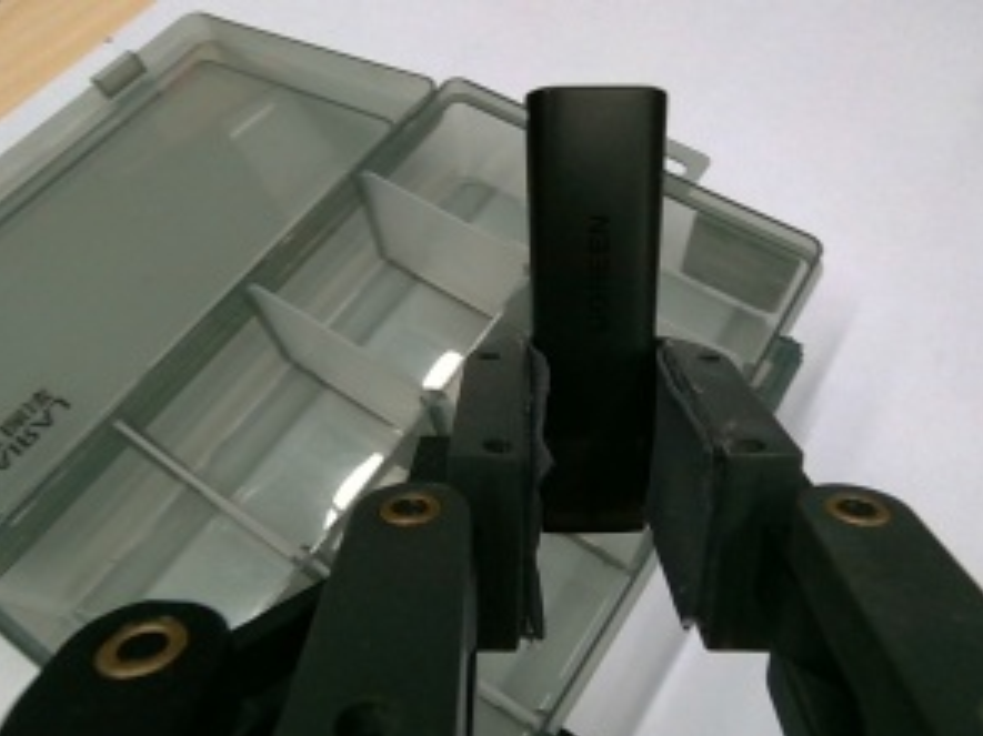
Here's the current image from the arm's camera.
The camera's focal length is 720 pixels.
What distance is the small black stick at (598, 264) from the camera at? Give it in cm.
9.9cm.
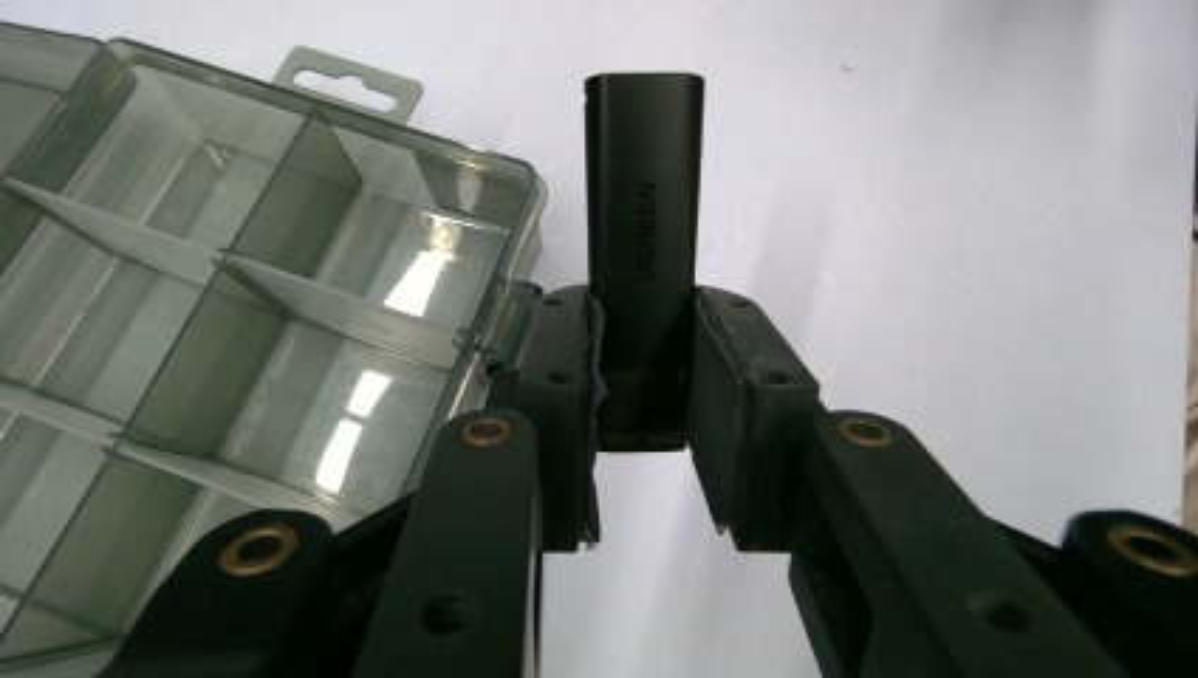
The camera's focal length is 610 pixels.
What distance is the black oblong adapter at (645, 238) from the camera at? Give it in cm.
9.1cm.
